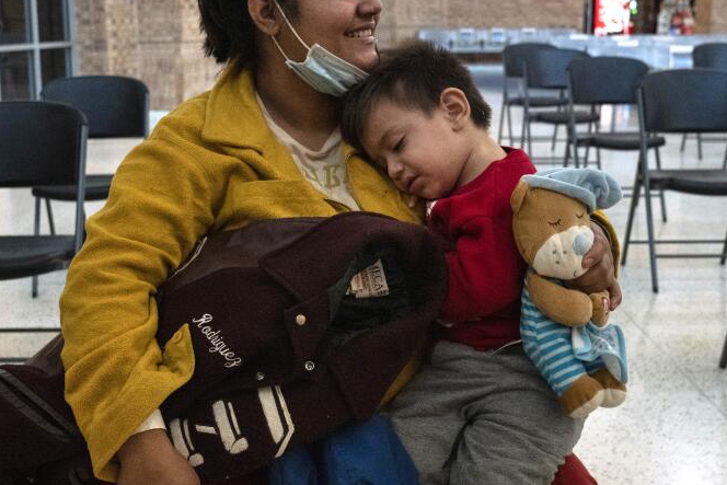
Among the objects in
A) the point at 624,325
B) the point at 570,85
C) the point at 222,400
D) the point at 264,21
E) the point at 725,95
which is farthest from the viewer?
the point at 570,85

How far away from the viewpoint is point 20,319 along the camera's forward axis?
12.9 ft

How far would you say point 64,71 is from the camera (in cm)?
1091

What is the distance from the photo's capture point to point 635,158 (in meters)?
8.68

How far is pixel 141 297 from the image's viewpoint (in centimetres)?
126

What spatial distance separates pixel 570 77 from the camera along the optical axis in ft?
20.4

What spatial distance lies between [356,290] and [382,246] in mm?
64

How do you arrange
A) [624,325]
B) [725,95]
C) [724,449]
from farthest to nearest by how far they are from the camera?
[725,95] > [624,325] > [724,449]

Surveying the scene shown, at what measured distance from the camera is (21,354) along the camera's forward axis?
11.6 feet

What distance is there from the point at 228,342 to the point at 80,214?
215cm

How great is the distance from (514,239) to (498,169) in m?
0.11

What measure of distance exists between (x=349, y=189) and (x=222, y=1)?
350 millimetres

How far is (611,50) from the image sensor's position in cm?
1309

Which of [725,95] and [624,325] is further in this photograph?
[725,95]

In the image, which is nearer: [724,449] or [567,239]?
[567,239]

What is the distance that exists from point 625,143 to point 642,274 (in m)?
0.94

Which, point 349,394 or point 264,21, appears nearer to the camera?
point 349,394

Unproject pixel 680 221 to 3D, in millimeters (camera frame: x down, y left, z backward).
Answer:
(-113, -1799, -5917)

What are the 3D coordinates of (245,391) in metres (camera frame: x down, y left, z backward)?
(0.18, 0.14, -1.22)

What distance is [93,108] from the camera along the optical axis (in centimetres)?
462

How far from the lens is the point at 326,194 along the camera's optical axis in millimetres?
1463

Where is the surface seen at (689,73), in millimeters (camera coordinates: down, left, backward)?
(-778, -1507, -4873)

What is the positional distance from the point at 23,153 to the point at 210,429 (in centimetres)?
237
